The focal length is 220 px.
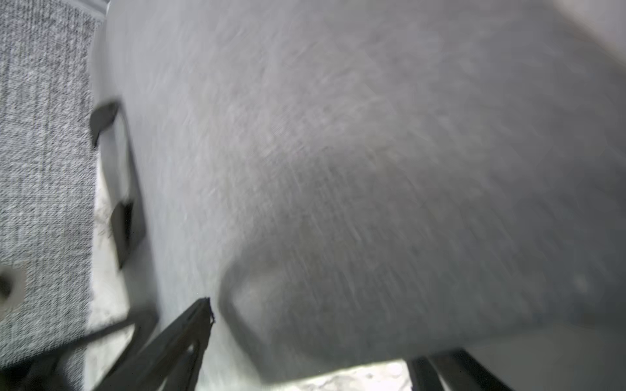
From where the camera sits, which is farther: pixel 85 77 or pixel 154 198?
pixel 85 77

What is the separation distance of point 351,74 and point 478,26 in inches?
1.54

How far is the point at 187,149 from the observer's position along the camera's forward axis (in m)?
0.12

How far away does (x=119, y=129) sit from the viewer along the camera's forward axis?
19.0 centimetres

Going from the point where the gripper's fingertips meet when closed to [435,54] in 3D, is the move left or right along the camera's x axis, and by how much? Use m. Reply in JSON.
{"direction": "right", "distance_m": 0.040}

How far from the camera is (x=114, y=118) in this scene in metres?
0.20

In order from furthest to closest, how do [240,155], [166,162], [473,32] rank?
[166,162] → [240,155] → [473,32]

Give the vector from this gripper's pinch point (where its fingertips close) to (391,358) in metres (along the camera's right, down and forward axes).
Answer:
(0.031, 0.008, -0.012)

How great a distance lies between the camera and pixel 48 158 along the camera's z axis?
0.35 metres

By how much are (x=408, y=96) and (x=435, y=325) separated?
7.3cm

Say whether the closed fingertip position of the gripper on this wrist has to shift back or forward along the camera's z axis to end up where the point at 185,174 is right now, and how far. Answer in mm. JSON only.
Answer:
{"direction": "forward", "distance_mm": 28}

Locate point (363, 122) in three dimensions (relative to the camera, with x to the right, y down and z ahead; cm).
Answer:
(1.9, -2.3, 7.5)

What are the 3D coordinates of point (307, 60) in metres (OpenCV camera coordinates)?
(0.000, -0.048, 0.084)

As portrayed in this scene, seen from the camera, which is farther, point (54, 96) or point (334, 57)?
point (54, 96)

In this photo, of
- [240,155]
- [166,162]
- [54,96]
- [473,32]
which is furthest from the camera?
[54,96]

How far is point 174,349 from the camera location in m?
0.07

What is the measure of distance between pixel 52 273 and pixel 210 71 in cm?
45.2

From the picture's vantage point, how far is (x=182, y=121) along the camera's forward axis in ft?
0.41

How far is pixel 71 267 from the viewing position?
0.35 m

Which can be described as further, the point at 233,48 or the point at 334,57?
the point at 233,48

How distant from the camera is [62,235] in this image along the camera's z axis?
0.35 meters

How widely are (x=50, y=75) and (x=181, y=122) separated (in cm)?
47.0

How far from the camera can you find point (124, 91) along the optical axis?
0.608 ft

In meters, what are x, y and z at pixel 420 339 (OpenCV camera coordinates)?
(0.040, 0.048, 0.078)

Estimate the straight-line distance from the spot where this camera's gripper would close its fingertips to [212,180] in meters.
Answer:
0.08

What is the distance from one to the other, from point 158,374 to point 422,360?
8.7cm

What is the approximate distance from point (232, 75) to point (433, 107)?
0.09 metres
